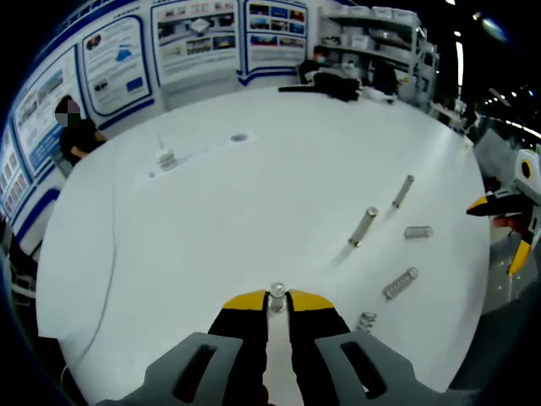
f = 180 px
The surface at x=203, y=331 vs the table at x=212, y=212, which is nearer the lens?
the surface at x=203, y=331

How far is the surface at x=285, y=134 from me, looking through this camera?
398 mm

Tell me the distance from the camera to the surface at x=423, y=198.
254 mm

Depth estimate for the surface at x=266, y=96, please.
692 mm

